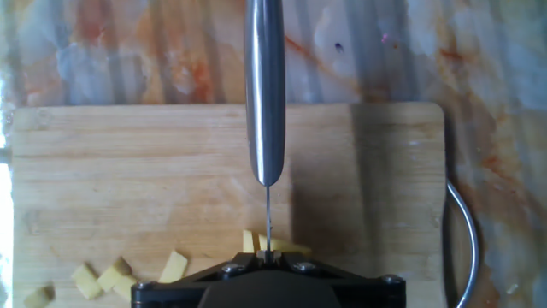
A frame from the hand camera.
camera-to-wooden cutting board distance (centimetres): 30
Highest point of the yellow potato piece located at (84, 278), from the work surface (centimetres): 2
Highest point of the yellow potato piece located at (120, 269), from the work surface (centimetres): 2
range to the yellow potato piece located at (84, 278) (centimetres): 29
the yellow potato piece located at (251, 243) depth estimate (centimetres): 29
